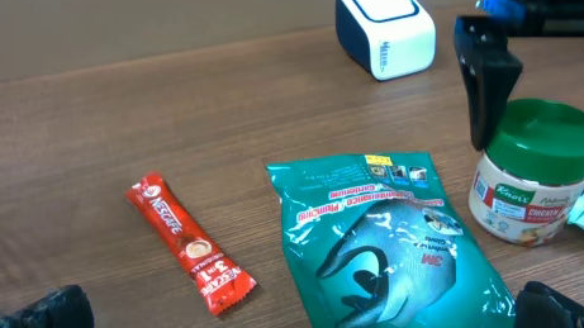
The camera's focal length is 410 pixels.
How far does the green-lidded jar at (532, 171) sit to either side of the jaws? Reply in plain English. Looks like 14.2 centimeters to the right.
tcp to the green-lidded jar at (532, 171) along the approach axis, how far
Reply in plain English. It's 15.6 centimeters.
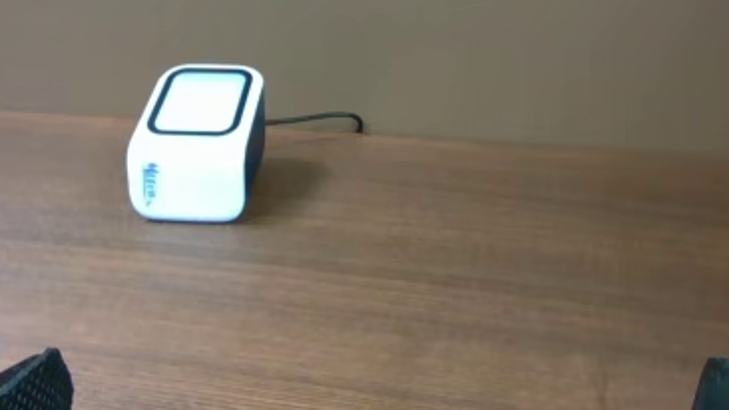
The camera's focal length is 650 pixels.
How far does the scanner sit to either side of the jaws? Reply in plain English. Looks like 14.0 centimeters to the left.
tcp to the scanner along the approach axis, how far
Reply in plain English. It's 36.8 centimeters.
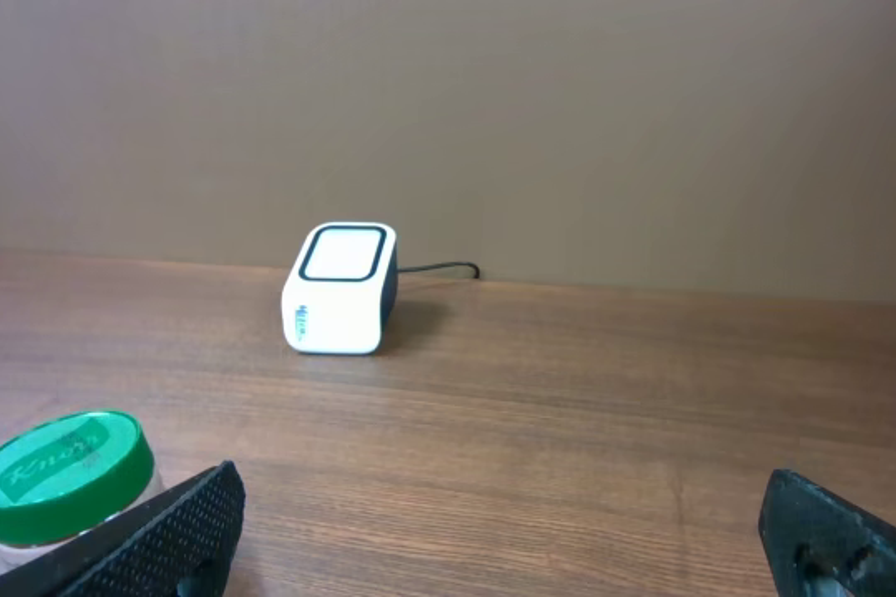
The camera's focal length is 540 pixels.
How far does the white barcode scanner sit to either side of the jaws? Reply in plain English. Looks like 15.0 centimeters to the left.
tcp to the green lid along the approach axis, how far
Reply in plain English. It's 11.0 centimeters.
